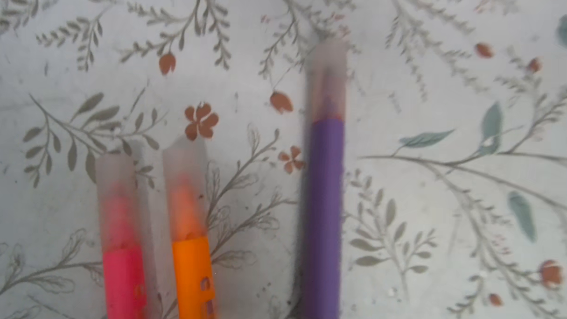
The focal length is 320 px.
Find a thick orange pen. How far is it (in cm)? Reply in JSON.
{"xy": [183, 157], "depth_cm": 14.1}
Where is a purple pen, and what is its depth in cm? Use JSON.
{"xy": [329, 53], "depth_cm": 14.9}
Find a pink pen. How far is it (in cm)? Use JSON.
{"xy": [121, 244], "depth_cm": 12.2}
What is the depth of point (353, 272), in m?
0.138
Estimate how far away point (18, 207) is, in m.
0.133
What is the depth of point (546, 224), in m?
0.147
